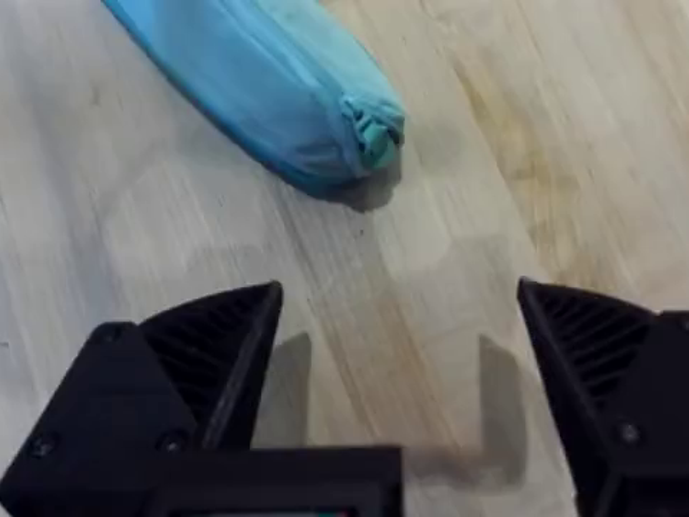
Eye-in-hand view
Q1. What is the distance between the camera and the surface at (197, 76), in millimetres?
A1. 273 mm

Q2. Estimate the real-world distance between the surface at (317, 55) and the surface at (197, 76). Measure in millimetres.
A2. 69 mm

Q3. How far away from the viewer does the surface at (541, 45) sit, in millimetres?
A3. 343 mm

